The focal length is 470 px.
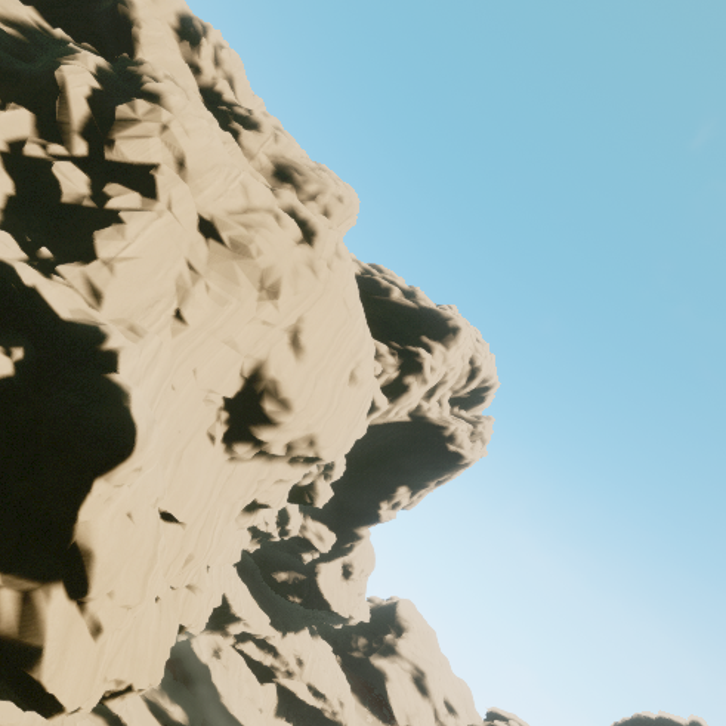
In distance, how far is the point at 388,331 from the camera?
4465 cm

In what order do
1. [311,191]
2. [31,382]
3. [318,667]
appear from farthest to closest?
[318,667] → [311,191] → [31,382]

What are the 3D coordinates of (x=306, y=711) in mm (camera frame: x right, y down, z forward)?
(-6639, 42031, 55345)

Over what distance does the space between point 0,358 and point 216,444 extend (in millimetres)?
10807

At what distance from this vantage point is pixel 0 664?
917 cm

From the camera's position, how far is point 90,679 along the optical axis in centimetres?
1006

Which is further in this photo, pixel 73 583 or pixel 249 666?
pixel 249 666

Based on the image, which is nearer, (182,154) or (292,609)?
(182,154)

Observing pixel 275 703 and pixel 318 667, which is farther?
pixel 318 667

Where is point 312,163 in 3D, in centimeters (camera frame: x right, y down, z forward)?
(-379, -1546, 3782)

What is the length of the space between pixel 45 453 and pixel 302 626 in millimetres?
57868

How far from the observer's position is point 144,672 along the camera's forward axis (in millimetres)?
13368

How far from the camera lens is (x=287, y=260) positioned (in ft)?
74.3

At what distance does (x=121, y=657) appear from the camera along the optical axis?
12.0 m

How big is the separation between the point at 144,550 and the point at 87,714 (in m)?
32.1

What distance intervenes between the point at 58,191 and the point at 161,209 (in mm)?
3378

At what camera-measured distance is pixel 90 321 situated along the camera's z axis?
12.2 meters

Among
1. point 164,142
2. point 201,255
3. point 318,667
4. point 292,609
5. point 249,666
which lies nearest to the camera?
point 201,255

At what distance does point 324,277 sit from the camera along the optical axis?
24.2 meters

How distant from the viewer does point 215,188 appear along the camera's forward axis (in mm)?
22199

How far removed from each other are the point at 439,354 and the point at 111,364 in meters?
37.4

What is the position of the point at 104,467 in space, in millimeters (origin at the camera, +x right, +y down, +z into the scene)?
(-5171, 2130, 9660)

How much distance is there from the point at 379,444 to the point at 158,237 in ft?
122
